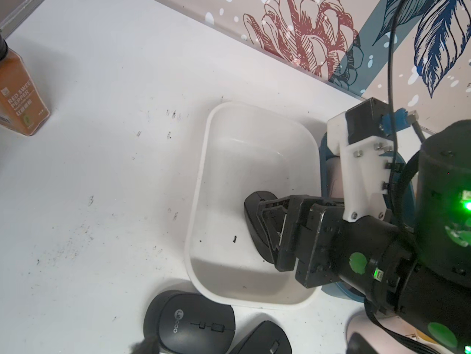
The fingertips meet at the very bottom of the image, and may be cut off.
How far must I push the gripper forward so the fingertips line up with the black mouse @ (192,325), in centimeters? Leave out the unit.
11.6

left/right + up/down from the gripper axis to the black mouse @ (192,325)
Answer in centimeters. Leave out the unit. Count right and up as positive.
-6.1, -13.5

